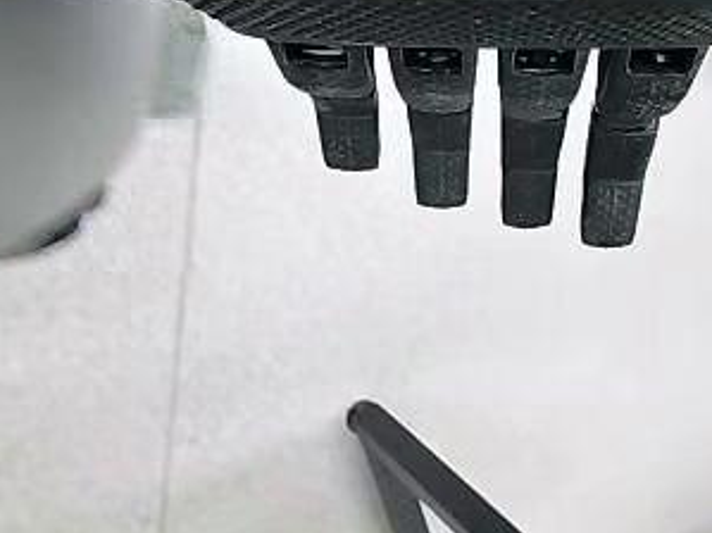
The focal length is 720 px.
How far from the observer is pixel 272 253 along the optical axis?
0.568m

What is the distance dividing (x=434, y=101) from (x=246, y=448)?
1.739 ft

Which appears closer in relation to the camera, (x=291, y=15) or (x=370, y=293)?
(x=291, y=15)

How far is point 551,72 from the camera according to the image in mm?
115

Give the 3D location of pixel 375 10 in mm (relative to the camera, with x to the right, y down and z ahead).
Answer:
(2, -30, 85)

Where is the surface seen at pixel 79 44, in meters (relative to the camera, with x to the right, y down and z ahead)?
(-0.046, -0.038, 0.130)

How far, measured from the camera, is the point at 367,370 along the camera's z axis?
65.6cm

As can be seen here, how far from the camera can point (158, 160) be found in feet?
1.647

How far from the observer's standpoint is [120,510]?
577 millimetres

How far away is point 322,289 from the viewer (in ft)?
1.976

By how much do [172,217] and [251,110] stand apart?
0.092m

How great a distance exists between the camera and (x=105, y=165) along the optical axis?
0.536 feet

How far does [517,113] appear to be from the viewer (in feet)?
0.456

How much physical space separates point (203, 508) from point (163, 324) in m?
0.172

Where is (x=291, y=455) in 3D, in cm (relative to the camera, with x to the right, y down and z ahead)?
(-5.4, 16.4, 64.3)

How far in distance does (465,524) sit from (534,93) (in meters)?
0.468

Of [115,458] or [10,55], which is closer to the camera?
[10,55]

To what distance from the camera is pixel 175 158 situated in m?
0.507

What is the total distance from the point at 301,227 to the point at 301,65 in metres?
0.458

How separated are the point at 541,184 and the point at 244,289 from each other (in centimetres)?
42.1

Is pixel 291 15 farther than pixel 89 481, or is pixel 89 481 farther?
pixel 89 481
